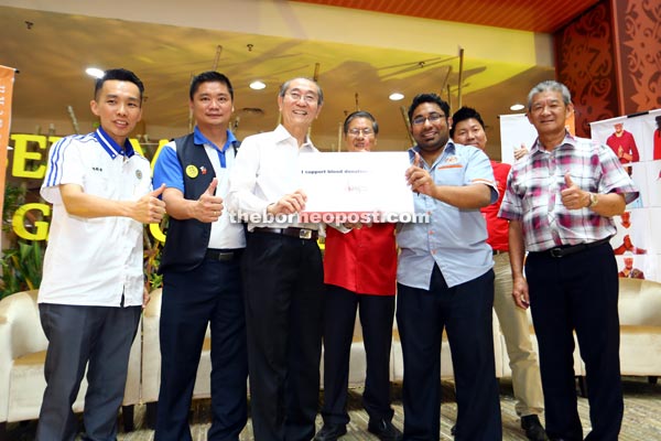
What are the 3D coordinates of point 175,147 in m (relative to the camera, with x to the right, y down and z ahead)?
(-0.71, -0.34, 2.09)

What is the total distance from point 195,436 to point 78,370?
1084mm

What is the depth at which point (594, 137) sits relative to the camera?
421cm

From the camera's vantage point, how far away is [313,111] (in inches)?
81.2

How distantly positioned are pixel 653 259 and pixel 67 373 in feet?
14.5

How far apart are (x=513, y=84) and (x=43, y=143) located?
19.8ft

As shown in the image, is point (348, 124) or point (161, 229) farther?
point (161, 229)

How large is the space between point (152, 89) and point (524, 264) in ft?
20.2

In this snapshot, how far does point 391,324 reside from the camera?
2516mm

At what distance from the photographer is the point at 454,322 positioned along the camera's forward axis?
6.40 feet

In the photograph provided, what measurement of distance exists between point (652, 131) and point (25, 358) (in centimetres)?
491

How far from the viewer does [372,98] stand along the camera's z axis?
747 centimetres

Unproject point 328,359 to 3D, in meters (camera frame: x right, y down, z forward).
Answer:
(-0.01, 0.75, 2.46)

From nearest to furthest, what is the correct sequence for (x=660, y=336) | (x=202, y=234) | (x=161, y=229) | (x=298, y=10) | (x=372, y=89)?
(x=202, y=234)
(x=660, y=336)
(x=161, y=229)
(x=298, y=10)
(x=372, y=89)

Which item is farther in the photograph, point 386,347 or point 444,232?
point 386,347

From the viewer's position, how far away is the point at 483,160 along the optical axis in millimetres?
2023

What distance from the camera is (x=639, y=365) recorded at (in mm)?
3221

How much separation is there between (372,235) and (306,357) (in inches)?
31.0

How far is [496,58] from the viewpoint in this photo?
5801 mm

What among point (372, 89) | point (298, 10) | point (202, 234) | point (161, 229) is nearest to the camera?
point (202, 234)

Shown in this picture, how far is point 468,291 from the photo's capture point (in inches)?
76.1

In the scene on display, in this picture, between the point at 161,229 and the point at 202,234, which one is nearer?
the point at 202,234

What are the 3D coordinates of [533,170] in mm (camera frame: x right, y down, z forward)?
(993, -245, 2225)
